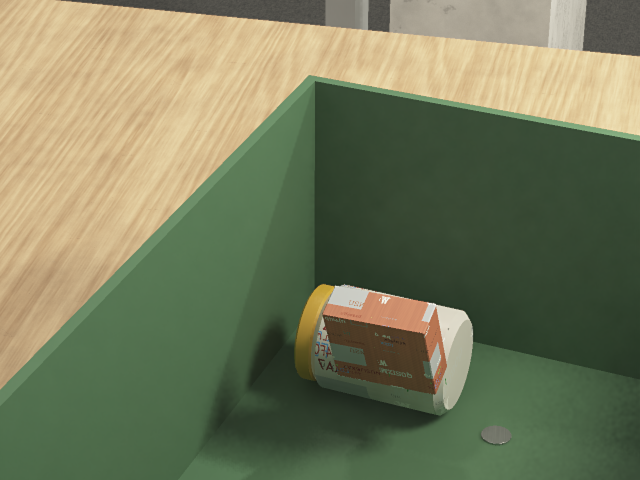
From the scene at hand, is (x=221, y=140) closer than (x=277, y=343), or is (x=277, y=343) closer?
(x=277, y=343)

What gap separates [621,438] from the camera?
147.2 centimetres

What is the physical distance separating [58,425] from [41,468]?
3.0 cm

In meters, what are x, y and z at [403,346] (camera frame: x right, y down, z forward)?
(0.062, 0.079, 1.391)

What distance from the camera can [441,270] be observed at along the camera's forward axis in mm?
1568

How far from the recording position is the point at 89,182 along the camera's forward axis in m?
1.836

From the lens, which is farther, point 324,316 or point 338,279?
point 338,279

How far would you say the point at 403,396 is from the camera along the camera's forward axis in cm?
146.8

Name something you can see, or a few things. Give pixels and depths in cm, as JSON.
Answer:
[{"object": "coin", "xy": [496, 435], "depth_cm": 147.1}]

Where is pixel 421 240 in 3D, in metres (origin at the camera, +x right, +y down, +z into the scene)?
(0.085, 0.000, 1.561)

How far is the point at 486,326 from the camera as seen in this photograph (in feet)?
5.173

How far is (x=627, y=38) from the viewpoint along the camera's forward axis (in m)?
4.268

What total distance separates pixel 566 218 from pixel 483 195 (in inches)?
2.77

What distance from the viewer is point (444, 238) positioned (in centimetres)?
155.1

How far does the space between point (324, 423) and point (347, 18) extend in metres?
2.330

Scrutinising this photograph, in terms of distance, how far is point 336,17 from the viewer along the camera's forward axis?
12.287ft

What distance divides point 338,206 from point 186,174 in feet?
1.026
